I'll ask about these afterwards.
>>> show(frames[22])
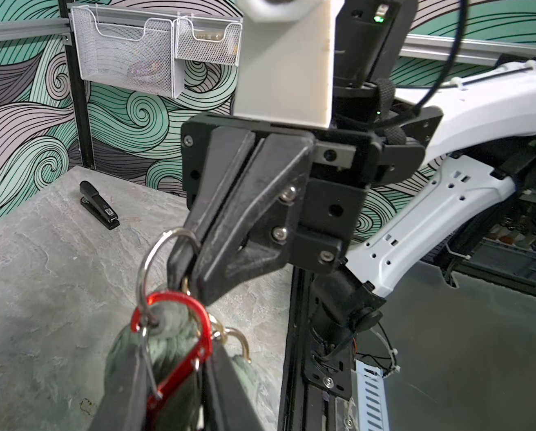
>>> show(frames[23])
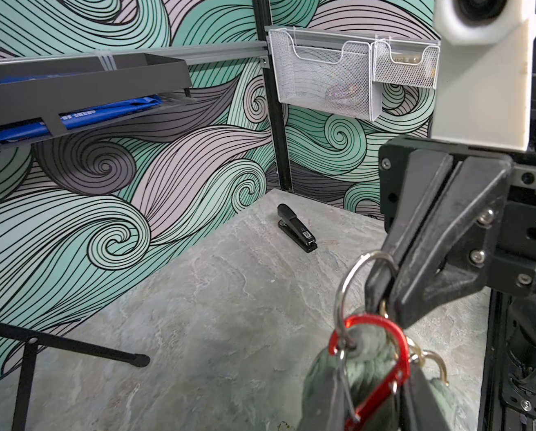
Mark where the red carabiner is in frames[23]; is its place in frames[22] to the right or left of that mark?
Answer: Left.
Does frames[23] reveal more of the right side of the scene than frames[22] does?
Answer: No.
